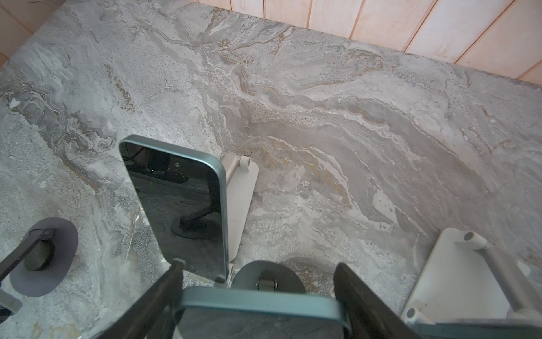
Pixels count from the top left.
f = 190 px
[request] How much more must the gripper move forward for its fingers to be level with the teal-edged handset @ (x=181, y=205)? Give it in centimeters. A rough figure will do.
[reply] 5
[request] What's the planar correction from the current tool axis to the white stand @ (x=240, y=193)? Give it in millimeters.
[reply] left by 18, then down by 42
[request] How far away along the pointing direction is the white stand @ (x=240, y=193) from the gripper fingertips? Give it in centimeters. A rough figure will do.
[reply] 13
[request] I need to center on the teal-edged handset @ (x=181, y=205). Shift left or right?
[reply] left
